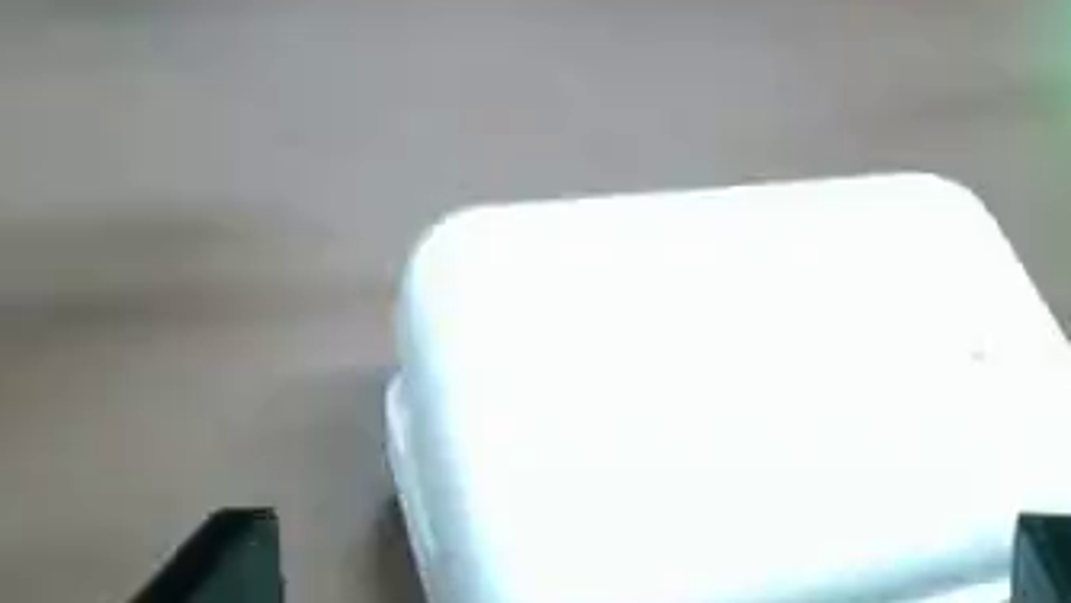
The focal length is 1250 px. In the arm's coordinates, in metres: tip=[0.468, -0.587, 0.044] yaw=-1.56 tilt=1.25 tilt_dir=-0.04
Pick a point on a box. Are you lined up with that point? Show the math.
Box: pixel (751, 415)
Where the gripper would land if lowered vertically: (644, 596)
Gap right in the image ≈ 0.012 m
Gap up in the image ≈ 0.026 m
Image right, in the arm's axes = (cos(yaw), sin(yaw)) = (cos(-1.56), sin(-1.56)) = (0.011, -1.000)
Image up, in the arm's axes = (-sin(yaw), cos(yaw)) = (1.000, 0.011)
Move = gap right · image right + gap up · image up = 0.012 · (0.011, -1.000) + 0.026 · (1.000, 0.011) = (0.026, -0.012) m
New position = tip + move = (0.468, -0.587) + (0.026, -0.012) = (0.494, -0.599) m
Length of the move = √(0.026² + (-0.012)²) = 0.029 m
Lined up (within 0.02 m)? 0.029 ≥ 0.02, so no
